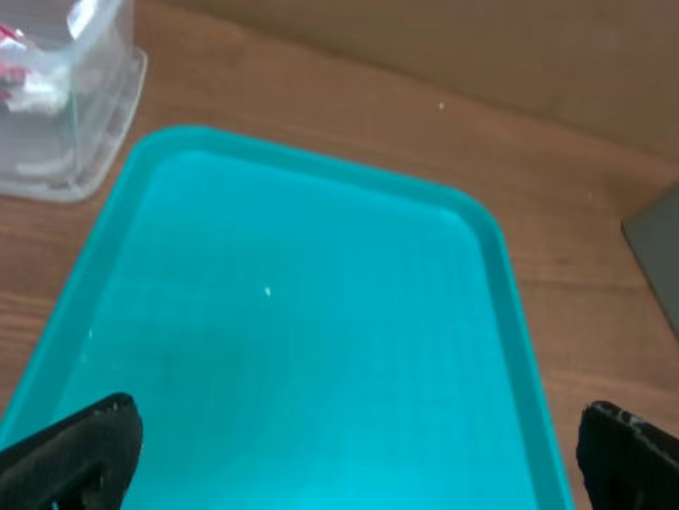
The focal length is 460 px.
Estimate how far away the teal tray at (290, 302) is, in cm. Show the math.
Actual span ≈ 30.2 cm
Opposite edges: (51, 318), (522, 318)
Apparent span = 522 - 51 = 471 px
Distance from the camera = focal length * actual span / apparent span = 460 * 30.2 / 471 = 29.5 cm
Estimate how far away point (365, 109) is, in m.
0.479
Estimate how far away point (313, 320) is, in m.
0.304
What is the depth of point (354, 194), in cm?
39.0
